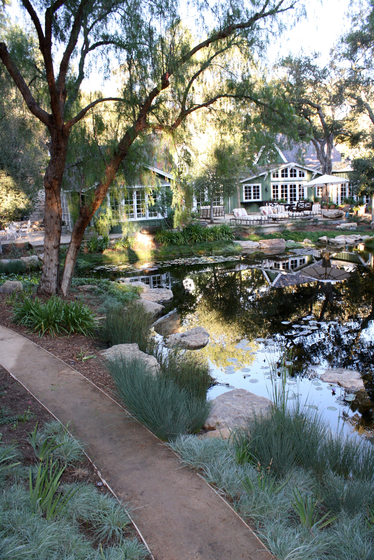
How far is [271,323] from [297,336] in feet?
3.16

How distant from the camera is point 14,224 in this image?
725 inches

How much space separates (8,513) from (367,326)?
7804 millimetres

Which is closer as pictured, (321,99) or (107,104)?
(107,104)

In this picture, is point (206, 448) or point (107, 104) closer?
point (206, 448)

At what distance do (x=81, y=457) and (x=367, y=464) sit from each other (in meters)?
2.40

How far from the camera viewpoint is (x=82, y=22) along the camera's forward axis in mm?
7637

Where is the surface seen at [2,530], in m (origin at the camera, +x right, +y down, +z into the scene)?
(-1.09, 1.48, 2.45)

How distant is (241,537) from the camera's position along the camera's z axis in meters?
2.72

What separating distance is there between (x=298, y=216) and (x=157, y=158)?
51.8 feet

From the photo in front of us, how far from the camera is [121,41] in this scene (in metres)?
7.62

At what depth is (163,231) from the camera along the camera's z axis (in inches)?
773

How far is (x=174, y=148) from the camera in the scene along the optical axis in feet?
27.9

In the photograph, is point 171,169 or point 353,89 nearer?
point 171,169

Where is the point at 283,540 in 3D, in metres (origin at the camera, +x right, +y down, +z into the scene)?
(0.61, 1.65, 2.63)

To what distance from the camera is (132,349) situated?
6.29 metres

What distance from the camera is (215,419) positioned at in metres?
4.76

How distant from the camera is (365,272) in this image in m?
13.7

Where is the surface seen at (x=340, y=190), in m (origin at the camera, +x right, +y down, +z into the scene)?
(11.54, -6.74, 31.20)

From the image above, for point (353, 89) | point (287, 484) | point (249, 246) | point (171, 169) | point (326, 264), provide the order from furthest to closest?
1. point (353, 89)
2. point (249, 246)
3. point (326, 264)
4. point (171, 169)
5. point (287, 484)

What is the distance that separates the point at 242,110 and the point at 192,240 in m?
11.0

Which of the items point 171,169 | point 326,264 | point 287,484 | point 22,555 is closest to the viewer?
point 22,555

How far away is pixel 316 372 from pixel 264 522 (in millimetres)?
4004
